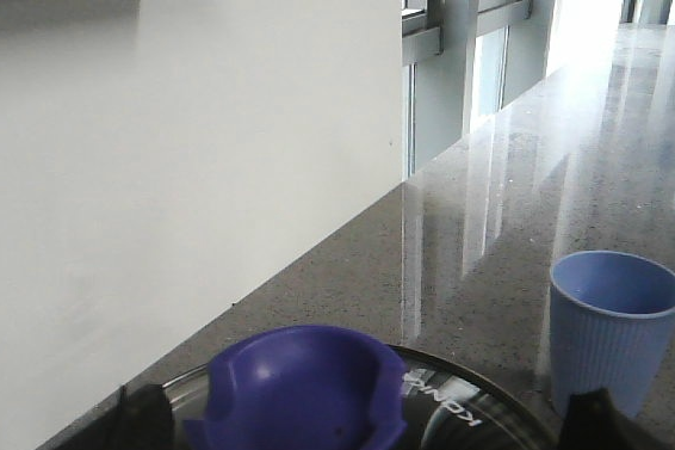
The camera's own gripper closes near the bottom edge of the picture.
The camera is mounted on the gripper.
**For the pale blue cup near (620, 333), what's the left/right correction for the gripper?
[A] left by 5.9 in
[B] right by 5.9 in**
[B]

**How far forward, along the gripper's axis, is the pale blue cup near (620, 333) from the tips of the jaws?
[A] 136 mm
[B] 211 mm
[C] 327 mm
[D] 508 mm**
[B]

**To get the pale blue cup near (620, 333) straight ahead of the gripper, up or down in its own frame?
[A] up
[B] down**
[B]

